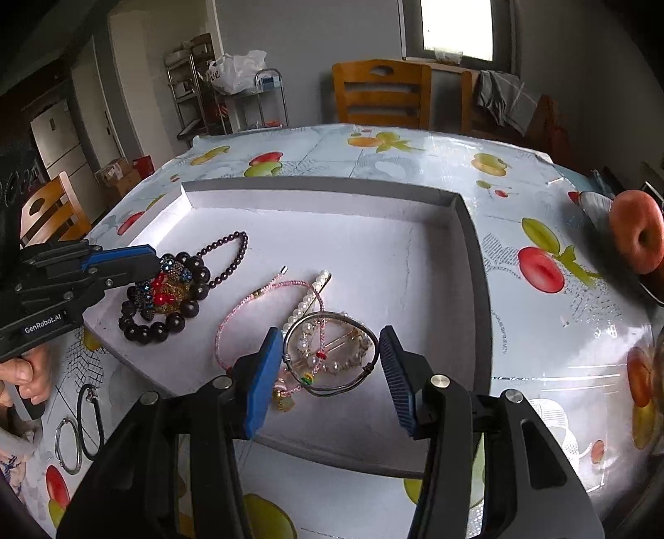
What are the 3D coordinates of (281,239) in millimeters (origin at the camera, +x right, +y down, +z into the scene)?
(-40, -28, 213)

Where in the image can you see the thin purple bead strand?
[228, 249]

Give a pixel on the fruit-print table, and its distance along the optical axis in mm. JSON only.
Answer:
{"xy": [540, 332], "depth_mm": 128}

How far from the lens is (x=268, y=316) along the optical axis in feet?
0.529

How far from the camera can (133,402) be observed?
12.0 centimetres

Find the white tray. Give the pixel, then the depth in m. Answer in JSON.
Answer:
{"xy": [473, 265], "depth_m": 0.138}

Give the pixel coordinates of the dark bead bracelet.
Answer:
(166,324)

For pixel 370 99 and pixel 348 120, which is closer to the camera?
pixel 370 99

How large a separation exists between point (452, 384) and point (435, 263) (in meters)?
0.119

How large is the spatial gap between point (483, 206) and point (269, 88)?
1.105 meters

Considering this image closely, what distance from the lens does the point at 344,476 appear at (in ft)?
0.307

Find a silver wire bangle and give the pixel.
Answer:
[332, 357]

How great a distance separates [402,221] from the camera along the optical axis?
0.211 meters

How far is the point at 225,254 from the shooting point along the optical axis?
20.9cm

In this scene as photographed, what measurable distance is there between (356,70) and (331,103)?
0.237 meters

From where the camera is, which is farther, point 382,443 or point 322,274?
point 322,274

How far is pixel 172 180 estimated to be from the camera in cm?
37.4

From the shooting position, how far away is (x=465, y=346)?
0.388ft

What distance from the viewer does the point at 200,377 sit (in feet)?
0.437

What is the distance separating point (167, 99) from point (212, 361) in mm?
2690

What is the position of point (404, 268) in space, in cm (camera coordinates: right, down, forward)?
(5.4, -0.2, 17.6)

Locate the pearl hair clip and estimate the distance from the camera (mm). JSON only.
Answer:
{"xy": [307, 299], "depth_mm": 160}

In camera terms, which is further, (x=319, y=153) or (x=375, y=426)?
(x=319, y=153)
